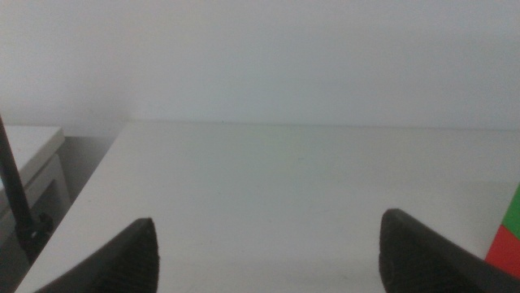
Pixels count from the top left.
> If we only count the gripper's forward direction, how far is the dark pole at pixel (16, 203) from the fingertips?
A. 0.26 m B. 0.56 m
A. 0.26 m
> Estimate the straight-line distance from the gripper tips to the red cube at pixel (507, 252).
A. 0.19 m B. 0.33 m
B. 0.33 m
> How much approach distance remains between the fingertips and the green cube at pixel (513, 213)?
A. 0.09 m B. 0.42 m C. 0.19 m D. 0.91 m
C. 0.19 m
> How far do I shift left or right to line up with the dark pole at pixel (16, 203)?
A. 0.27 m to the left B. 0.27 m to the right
A. 0.27 m to the left
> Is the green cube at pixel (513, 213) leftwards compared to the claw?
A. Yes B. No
B. No
